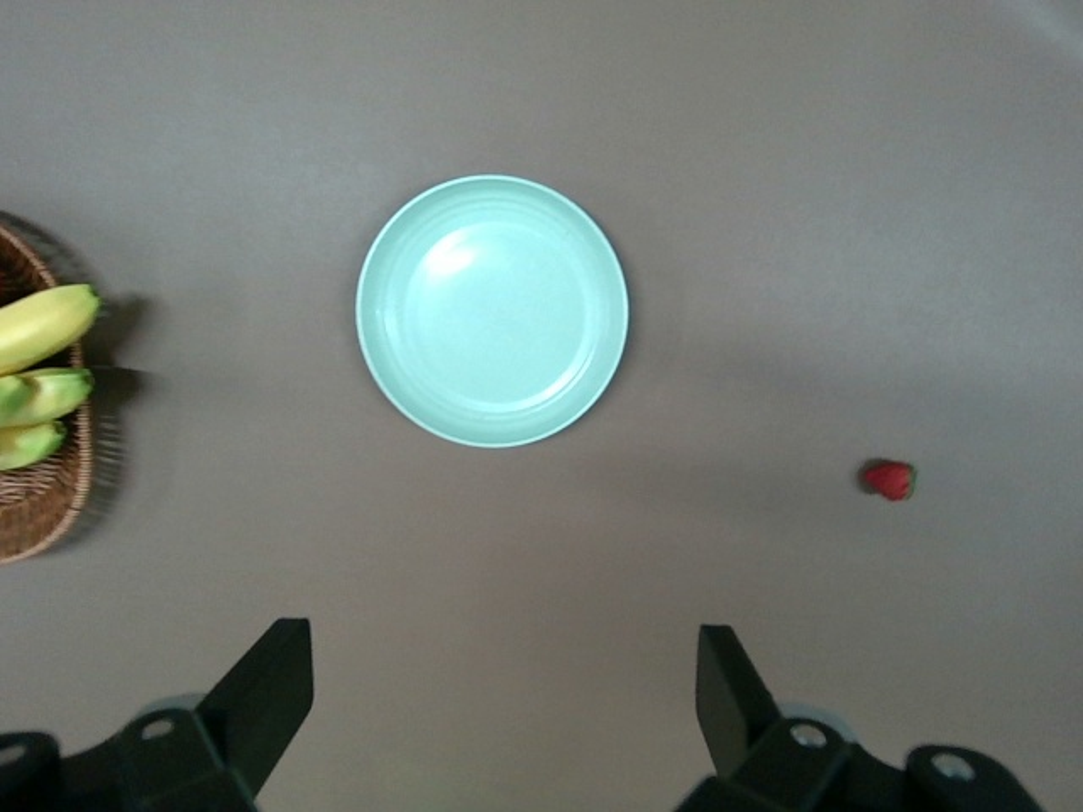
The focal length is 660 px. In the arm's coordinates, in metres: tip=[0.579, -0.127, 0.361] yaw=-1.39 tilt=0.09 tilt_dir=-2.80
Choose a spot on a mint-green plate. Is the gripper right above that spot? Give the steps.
Mint-green plate: pixel (494, 295)
Going straight down, the gripper lands at: (527, 412)
Gap right in the image ≈ -0.022 m
Gap up in the image ≈ 0.090 m
Image right, in the arm's axes = (cos(yaw), sin(yaw)) = (cos(-1.39), sin(-1.39)) = (0.180, -0.984)
Image up, in the arm's axes = (-sin(yaw), cos(yaw)) = (0.984, 0.180)
Move = gap right × image right + gap up × image up = -0.022 × (0.180, -0.984) + 0.090 × (0.984, 0.180) = (0.085, 0.038) m
Target = tip + move = (0.579, -0.127) + (0.085, 0.038) = (0.664, -0.089) m
Distance to move = √(0.085² + 0.038²) = 0.093 m
Lined up (within 0.02 m)? 0.093 ≥ 0.02, so no
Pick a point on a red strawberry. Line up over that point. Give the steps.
Red strawberry: pixel (892, 481)
Going straight down, the gripper lands at: (527, 412)
Gap right in the image ≈ 0.285 m
Gap up in the image ≈ -0.057 m
Image right, in the arm's axes = (cos(yaw), sin(yaw)) = (cos(-1.39), sin(-1.39)) = (0.180, -0.984)
Image up, in the arm's axes = (-sin(yaw), cos(yaw)) = (0.984, 0.180)
Move = gap right × image right + gap up × image up = 0.285 × (0.180, -0.984) + (-0.057) × (0.984, 0.180) = (-0.005, -0.291) m
Target = tip + move = (0.579, -0.127) + (-0.005, -0.291) = (0.574, -0.418) m
Distance to move = √((-0.005)² + (-0.291)²) = 0.291 m
Lined up before moving (within 0.02 m)? 0.291 ≥ 0.02, so no
